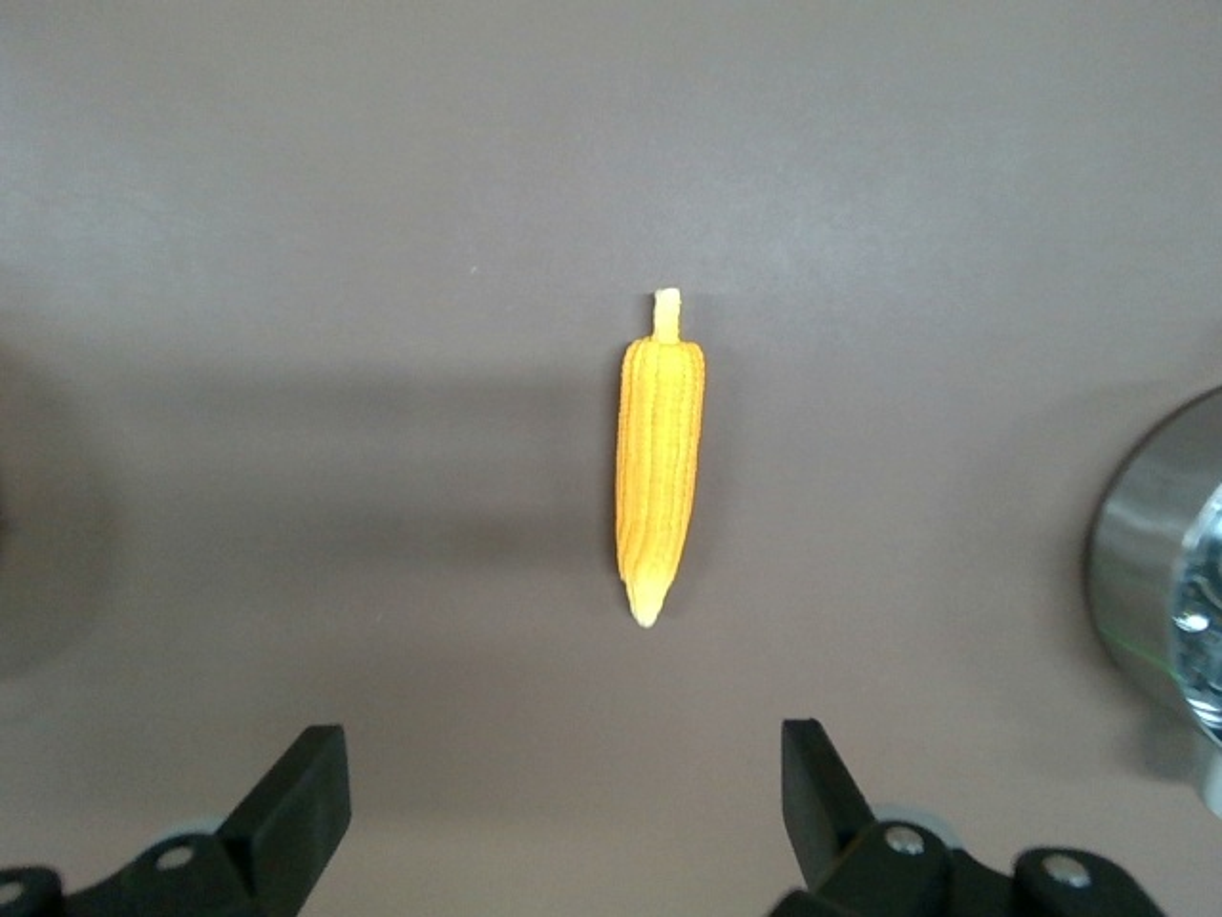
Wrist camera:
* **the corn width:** 4.8 cm
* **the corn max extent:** 20.5 cm
